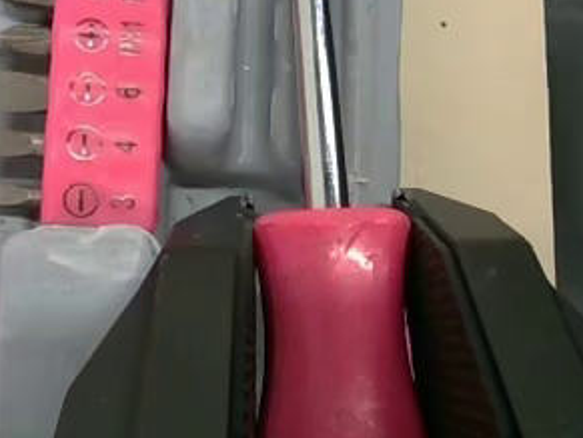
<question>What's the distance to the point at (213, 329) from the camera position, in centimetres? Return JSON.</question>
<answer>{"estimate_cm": 7.1}</answer>
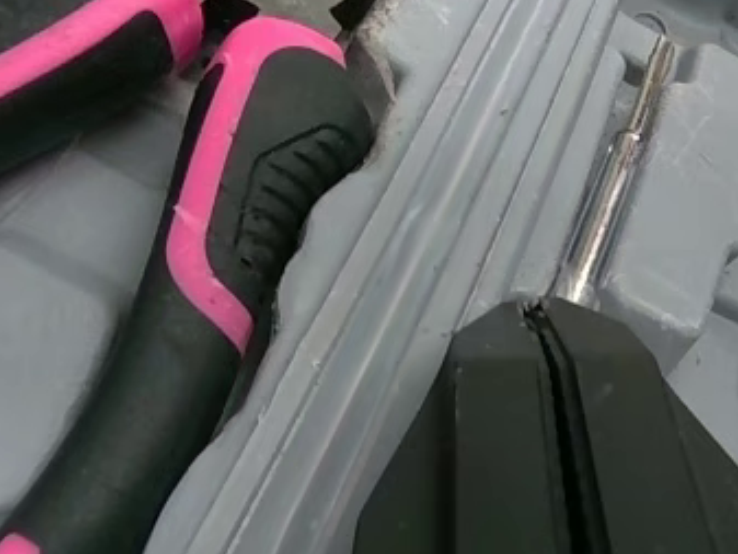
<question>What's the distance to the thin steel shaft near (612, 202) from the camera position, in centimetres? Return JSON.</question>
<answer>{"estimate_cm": 11.9}</answer>
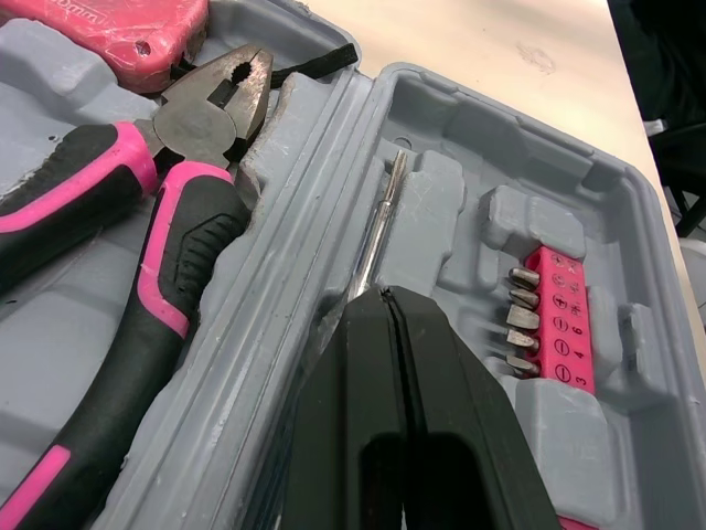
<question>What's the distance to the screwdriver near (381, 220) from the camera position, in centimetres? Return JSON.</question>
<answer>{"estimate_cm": 12.3}</answer>
